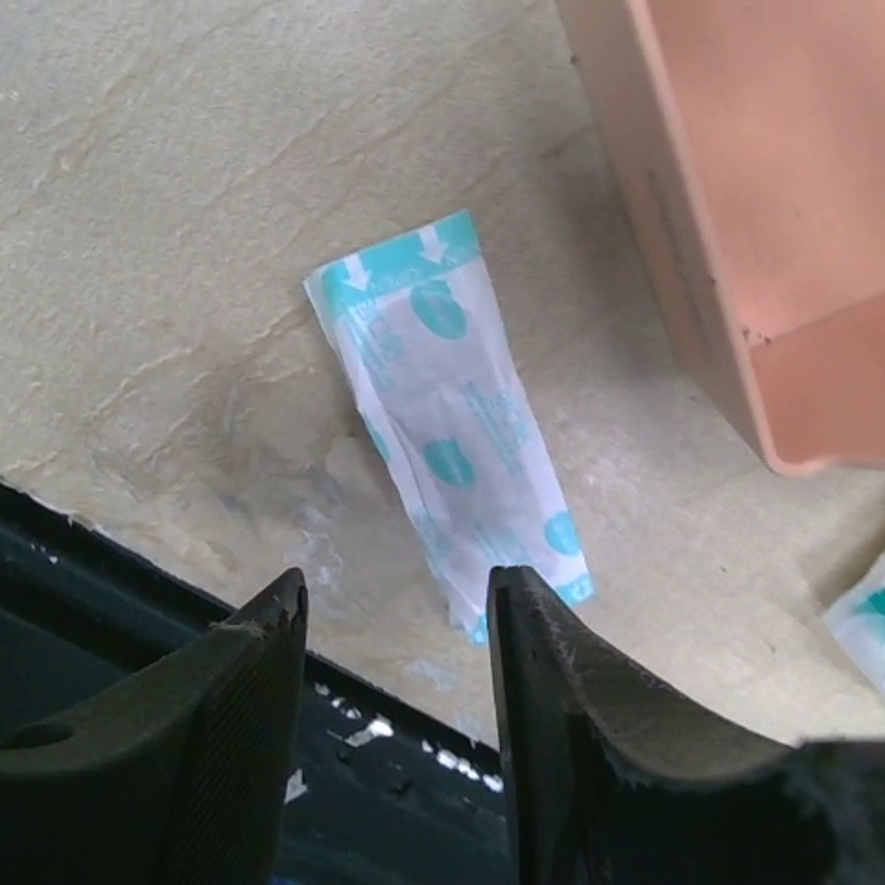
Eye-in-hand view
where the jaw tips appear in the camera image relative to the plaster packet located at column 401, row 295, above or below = below
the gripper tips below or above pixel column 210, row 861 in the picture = above
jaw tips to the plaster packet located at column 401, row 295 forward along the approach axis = 1.3in
